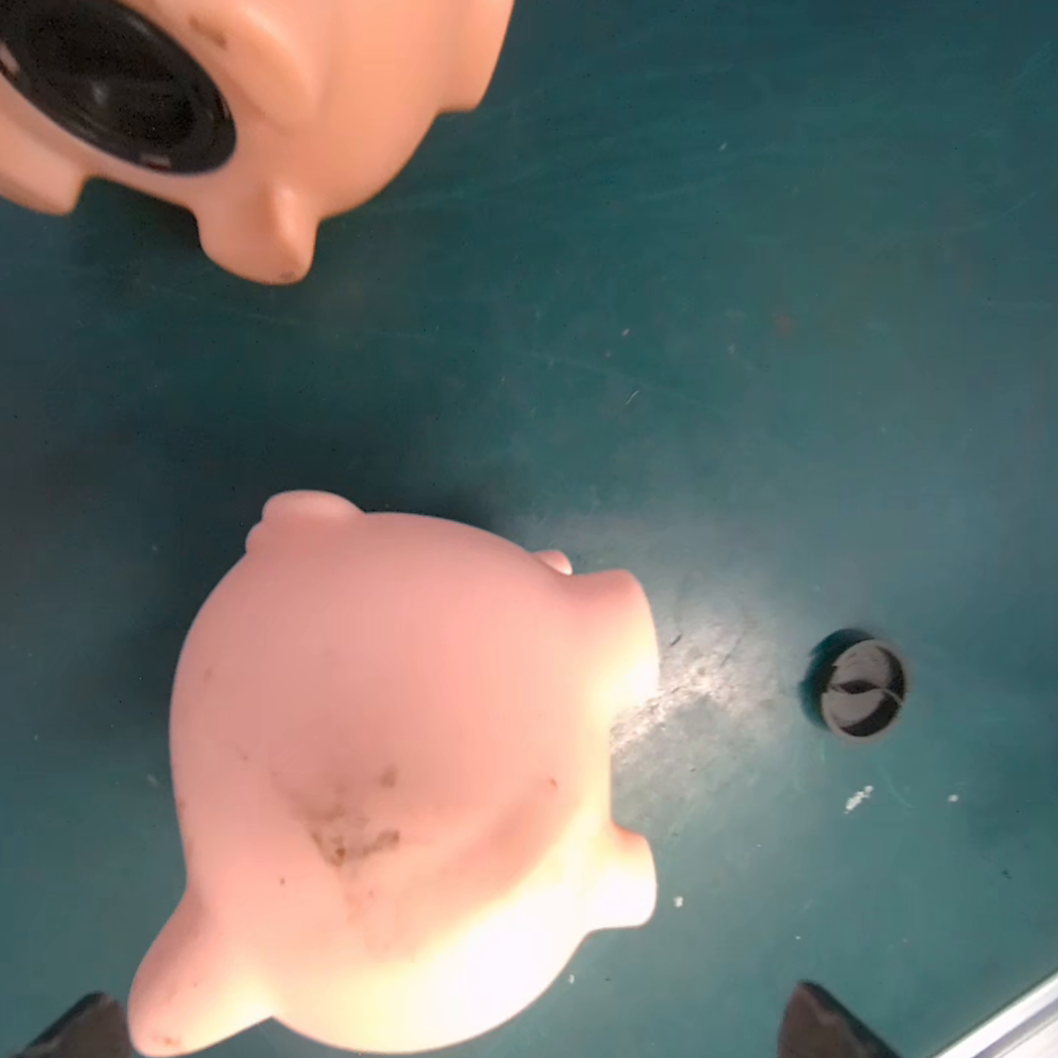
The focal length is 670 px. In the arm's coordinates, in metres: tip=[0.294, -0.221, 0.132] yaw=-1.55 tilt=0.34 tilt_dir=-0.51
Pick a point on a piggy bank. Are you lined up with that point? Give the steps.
Piggy bank: pixel (409, 675)
Spot straight below the gripper: (426, 876)
Error right in the image ≈ -0.001 m
Error up in the image ≈ 0.033 m
Image right, in the arm's axes = (cos(yaw), sin(yaw)) = (cos(-1.55), sin(-1.55)) = (0.021, -1.000)
Image up, in the arm's axes = (-sin(yaw), cos(yaw)) = (1.000, 0.021)
Move = error right × image right + error up × image up = -0.001 × (0.021, -1.000) + 0.033 × (1.000, 0.021) = (0.033, 0.002) m
New position = tip + move = (0.294, -0.221) + (0.033, 0.002) = (0.327, -0.219) m
Length of the move = √(0.033² + 0.002²) = 0.033 m
Lined up (within 0.02 m)? 0.033 ≥ 0.02, so no
